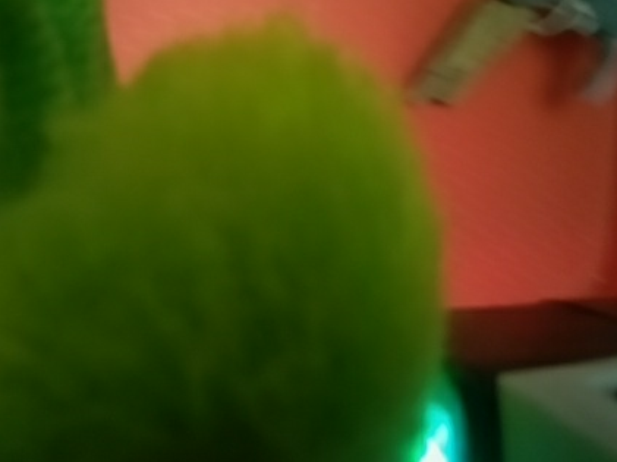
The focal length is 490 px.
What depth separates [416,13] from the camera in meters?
0.192

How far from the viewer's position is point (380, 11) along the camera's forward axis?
188mm

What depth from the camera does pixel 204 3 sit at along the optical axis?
17.3 centimetres

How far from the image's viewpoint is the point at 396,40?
0.192m

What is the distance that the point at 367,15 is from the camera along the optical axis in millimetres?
188
